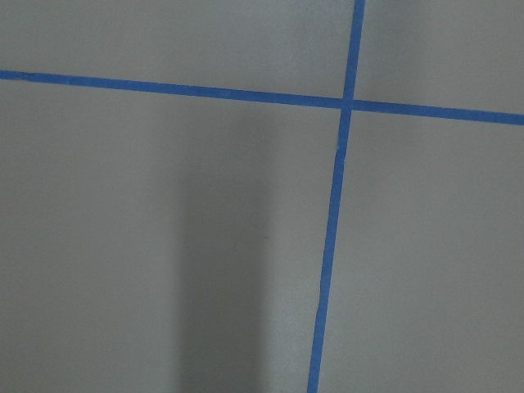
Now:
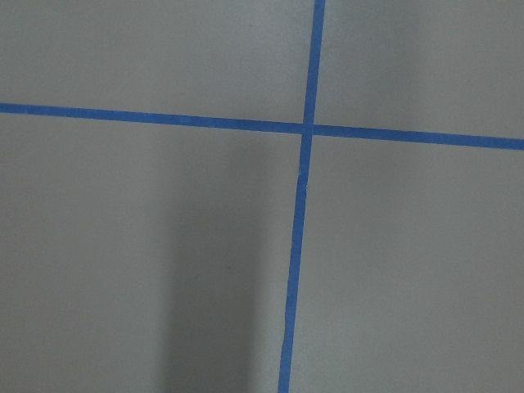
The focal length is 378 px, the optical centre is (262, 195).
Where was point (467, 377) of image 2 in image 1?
[494, 345]
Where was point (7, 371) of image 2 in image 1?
[53, 332]
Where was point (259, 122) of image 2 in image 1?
[298, 96]
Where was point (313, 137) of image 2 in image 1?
[353, 112]
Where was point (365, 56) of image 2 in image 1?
[407, 31]
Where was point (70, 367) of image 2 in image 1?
[112, 329]
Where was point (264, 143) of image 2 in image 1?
[304, 117]
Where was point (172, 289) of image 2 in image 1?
[211, 258]
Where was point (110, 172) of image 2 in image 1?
[151, 144]
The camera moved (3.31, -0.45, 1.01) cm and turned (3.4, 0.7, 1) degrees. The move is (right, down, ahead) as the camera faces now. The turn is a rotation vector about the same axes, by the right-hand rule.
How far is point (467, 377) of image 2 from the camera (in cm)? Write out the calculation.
In image 1: (494, 345)
Lens distortion: small
Corrected for the turn = (494, 345) rotated by (-3.4, -0.7, -1) degrees = (496, 366)
Disparity in x = 496 - 467 = 29 px
Pixels from centre = 496 - 262 = 234 px
Depth = (focal length · move right - pixels from centre · move ahead) / disparity = (378 · 3.31 - 234 · 1.01) / 29 = (1251.18 - 236.34) / 29 = 1014.84 / 29 = 35.0 cm
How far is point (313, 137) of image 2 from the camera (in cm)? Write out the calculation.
In image 1: (353, 112)
Lens distortion: small
Corrected for the turn = (353, 112) rotated by (-3.4, -0.7, -1) degrees = (346, 134)
Disparity in x = 346 - 313 = 33 px
Pixels from centre = 346 - 262 = 84 px
Depth = (focal length · move right - pixels from centre · move ahead) / disparity = (378 · 3.31 - 84 · 1.01) / 33 = (1251.18 - 84.84) / 33 = 1166.34 / 33 = 35.3 cm
